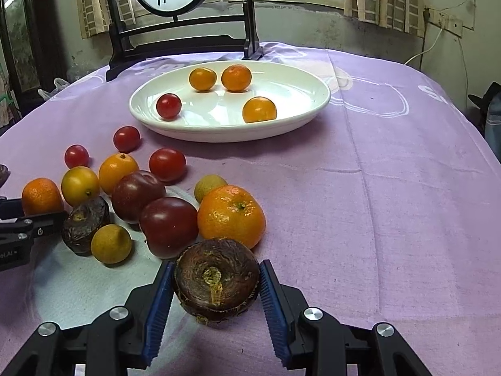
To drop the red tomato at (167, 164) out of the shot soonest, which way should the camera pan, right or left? Right.
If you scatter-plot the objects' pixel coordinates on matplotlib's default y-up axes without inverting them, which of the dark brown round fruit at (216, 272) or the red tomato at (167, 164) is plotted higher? The dark brown round fruit.
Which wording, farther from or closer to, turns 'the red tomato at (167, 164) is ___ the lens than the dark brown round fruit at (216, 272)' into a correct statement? Farther from.
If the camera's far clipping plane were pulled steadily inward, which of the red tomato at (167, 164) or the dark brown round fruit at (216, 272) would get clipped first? The red tomato.
